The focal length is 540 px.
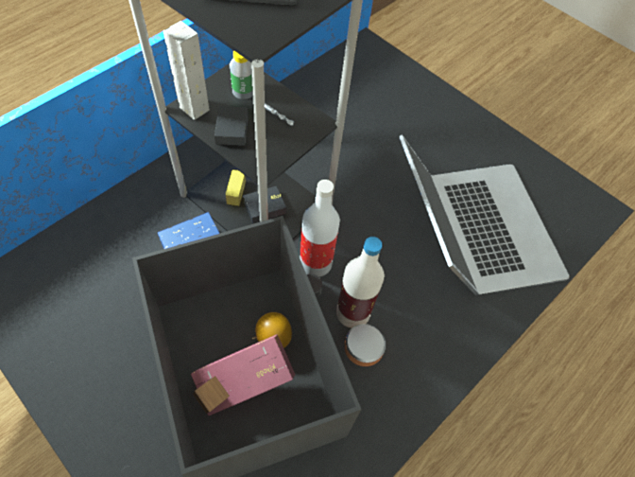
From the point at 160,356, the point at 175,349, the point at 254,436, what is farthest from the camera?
the point at 175,349

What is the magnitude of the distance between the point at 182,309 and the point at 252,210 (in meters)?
0.289

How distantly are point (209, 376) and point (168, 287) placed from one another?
21.4cm

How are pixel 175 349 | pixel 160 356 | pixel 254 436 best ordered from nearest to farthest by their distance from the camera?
pixel 160 356, pixel 254 436, pixel 175 349

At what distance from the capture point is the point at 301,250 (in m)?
1.203

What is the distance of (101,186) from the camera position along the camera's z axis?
1.327 m

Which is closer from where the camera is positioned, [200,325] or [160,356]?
[160,356]

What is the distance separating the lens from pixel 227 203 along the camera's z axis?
52.61 inches

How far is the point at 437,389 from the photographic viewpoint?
1.142 meters

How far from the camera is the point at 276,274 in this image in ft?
4.108

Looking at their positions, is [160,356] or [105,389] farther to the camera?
[105,389]

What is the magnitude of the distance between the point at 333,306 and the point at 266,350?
234 millimetres

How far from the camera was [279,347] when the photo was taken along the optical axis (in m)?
1.042

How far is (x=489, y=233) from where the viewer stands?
133.6 centimetres

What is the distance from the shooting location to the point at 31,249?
1249 millimetres

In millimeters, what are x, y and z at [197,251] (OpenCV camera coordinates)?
(-236, 25, 1060)

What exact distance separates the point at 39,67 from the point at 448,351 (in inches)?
89.89

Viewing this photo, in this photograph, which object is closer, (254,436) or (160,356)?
(160,356)

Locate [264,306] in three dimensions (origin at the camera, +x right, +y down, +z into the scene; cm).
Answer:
(-12.0, 15.1, 121.0)

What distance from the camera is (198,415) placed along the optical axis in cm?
107.8

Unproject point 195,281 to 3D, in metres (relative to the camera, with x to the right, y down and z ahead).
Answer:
(-0.264, 0.093, 1.158)

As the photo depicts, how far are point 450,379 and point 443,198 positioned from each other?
462 millimetres

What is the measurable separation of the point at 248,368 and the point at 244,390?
4.3cm
